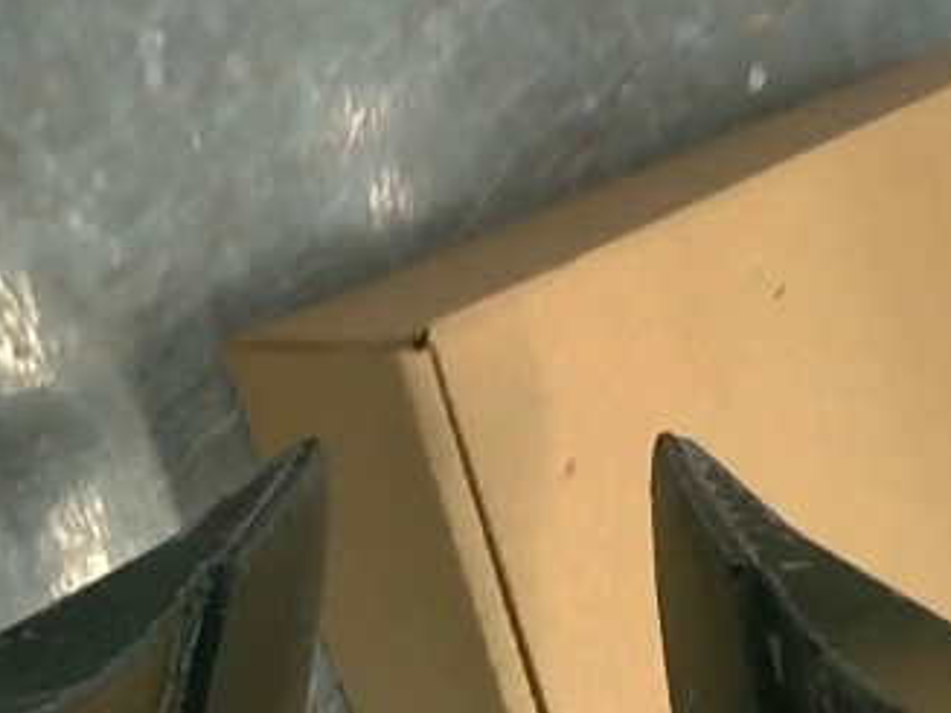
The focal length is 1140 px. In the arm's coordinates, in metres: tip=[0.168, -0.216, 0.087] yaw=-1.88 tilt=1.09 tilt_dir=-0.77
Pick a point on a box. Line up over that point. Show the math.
Box: at (879, 295)
Where the gripper would land: (379, 454)
Offset right in the picture ≈ 0.121 m
Offset up in the picture ≈ 0.028 m
Picture right, in the arm's axes = (cos(yaw), sin(yaw)) = (cos(-1.88), sin(-1.88)) = (-0.304, -0.953)
Picture up, in the arm's axes = (-sin(yaw), cos(yaw)) = (0.953, -0.304)
Move = offset right · picture right + offset up · picture up = 0.121 · (-0.304, -0.953) + 0.028 · (0.953, -0.304) = (-0.010, -0.124) m
Goal = tip + move = (0.168, -0.216) + (-0.010, -0.124) = (0.158, -0.340) m
Length of the move = √((-0.010)² + (-0.124)²) = 0.124 m
Lined up to begin with (within 0.02 m)? 0.124 ≥ 0.02, so no
